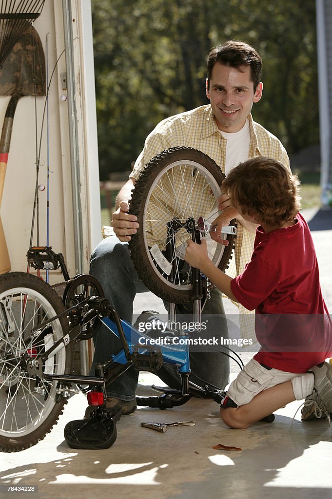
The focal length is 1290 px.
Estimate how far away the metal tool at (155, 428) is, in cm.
517.2
